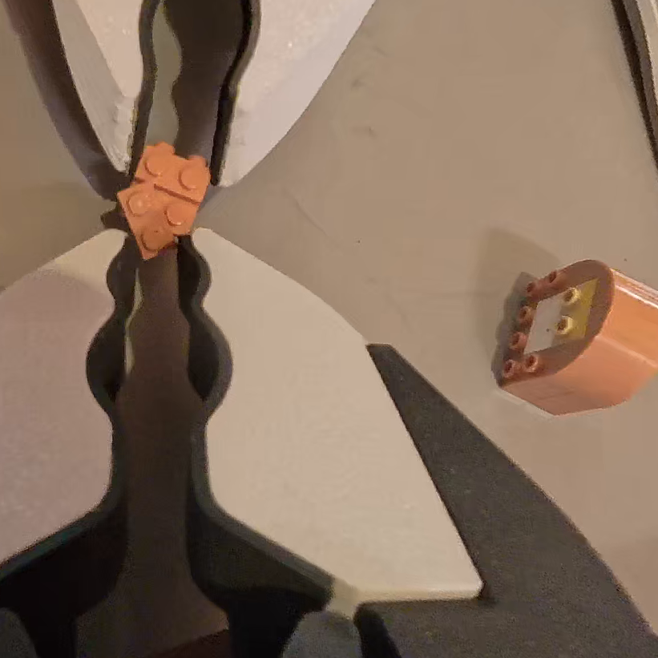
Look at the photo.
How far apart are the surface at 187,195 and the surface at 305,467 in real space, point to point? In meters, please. 0.075
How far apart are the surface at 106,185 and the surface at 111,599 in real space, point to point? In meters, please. 0.096
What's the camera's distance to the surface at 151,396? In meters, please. 0.146
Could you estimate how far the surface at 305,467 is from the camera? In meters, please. 0.080
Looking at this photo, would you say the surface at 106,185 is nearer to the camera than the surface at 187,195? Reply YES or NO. NO
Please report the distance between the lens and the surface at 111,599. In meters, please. 0.132
